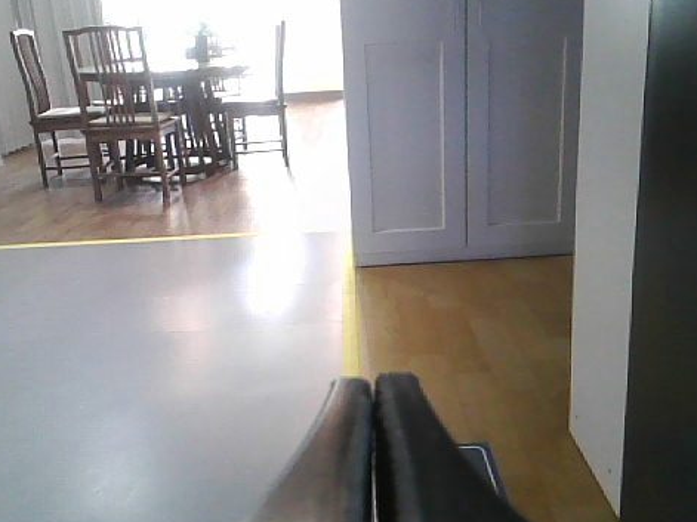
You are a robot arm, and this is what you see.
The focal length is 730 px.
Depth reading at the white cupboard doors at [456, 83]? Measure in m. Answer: 2.71 metres
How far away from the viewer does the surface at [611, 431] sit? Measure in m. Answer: 1.45 metres
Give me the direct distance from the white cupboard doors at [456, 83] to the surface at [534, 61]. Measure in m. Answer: 0.30 metres
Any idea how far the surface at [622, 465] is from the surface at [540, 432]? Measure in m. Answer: 0.48 metres
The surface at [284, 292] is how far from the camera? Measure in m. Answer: 2.81 metres
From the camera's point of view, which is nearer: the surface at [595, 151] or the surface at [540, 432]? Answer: The surface at [595, 151]
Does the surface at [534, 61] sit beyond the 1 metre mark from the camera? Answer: Yes
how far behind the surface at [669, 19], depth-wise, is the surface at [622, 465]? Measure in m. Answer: 0.34 metres
